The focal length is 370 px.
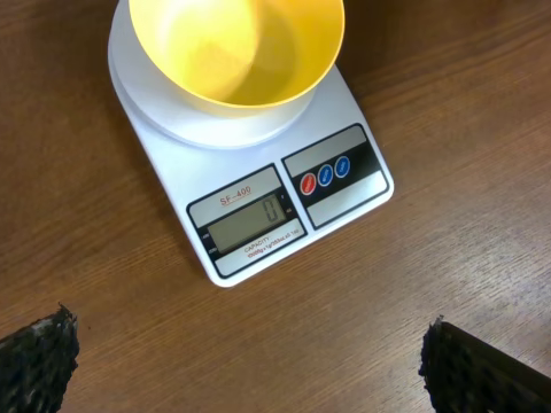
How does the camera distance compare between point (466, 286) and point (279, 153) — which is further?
point (466, 286)

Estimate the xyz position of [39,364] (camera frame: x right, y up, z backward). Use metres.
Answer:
(-0.051, -0.034, -0.077)

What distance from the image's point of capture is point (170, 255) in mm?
257

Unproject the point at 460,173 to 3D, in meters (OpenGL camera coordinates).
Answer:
(0.153, 0.027, -0.315)

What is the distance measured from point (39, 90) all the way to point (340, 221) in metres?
0.23

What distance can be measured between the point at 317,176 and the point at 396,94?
11.0cm

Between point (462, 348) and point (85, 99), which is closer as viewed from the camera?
point (462, 348)

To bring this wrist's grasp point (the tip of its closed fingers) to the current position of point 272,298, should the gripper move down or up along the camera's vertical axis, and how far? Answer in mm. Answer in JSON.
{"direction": "down", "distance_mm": 32}

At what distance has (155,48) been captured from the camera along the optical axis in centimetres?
22.2

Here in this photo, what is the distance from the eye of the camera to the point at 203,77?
23.3 centimetres

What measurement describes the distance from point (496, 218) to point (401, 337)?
0.13 m

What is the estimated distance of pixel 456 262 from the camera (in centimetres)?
30.2

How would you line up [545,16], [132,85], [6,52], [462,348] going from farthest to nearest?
[545,16], [6,52], [132,85], [462,348]

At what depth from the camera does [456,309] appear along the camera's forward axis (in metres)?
0.30

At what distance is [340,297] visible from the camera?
27.8 cm

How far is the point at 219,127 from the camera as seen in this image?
0.780 ft

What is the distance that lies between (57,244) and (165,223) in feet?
0.24

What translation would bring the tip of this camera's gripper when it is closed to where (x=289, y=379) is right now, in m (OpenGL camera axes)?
(0.016, -0.088, -0.167)

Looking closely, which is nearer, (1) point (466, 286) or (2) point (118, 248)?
(2) point (118, 248)

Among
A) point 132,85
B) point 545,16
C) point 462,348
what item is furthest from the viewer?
point 545,16

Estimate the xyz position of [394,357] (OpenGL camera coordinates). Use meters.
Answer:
(0.088, -0.112, -0.280)

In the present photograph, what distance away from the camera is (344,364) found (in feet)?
0.89

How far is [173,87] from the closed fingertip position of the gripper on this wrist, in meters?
0.15

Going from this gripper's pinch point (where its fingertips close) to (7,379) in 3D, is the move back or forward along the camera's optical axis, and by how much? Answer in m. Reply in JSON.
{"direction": "back", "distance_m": 0.028}

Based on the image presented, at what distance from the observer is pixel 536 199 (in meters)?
0.33

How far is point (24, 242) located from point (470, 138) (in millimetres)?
351

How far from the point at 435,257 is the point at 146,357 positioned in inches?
8.95
